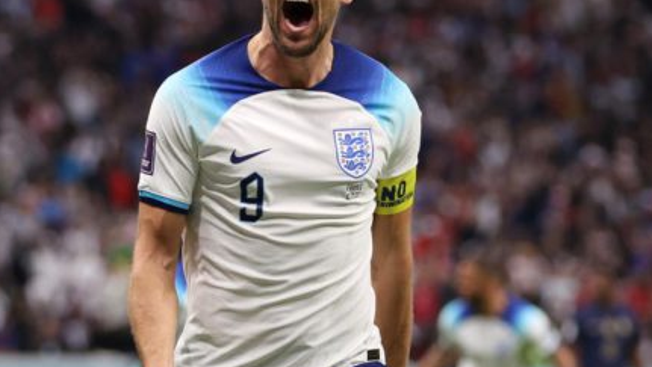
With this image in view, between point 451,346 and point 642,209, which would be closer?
point 451,346

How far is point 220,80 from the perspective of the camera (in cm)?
506

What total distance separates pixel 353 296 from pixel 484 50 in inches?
853

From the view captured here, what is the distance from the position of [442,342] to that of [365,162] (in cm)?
810

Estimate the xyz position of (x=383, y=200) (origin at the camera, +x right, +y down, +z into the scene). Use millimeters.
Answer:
(159, 46, 5242)

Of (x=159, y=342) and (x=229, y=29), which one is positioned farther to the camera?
(x=229, y=29)

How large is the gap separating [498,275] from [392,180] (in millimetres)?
7652

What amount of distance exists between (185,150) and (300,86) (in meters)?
0.37

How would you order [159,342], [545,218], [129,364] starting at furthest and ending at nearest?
[545,218] > [129,364] > [159,342]

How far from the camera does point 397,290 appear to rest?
5341mm

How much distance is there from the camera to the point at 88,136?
73.7ft

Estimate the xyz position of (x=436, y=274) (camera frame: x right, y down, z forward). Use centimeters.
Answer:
(118, 97, 2031)

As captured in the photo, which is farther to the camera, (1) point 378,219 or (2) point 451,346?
(2) point 451,346

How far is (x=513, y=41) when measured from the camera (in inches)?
1059

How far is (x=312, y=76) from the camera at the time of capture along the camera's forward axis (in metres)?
5.12

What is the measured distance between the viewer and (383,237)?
5.33 meters

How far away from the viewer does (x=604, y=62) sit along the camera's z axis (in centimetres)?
2686

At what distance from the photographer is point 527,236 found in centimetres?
2246

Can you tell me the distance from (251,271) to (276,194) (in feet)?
0.70

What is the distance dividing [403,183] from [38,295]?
14650mm

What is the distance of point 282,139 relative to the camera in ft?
16.4

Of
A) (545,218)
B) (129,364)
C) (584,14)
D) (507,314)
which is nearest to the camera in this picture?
(507,314)

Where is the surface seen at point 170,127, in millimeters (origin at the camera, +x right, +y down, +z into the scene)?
(-410, -147, 4970)
